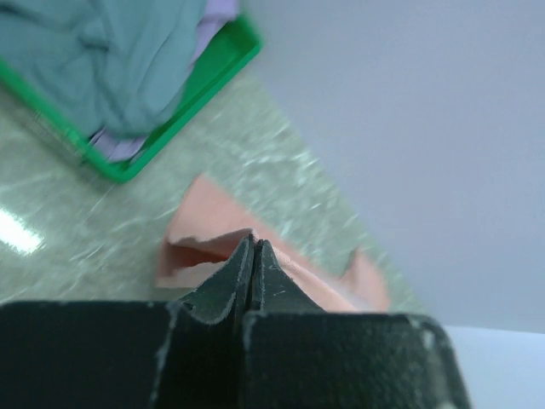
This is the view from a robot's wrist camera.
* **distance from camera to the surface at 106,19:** 371 millimeters
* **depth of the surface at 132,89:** 397 millimeters
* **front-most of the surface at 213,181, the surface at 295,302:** The surface at 295,302
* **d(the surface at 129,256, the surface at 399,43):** 489 millimeters
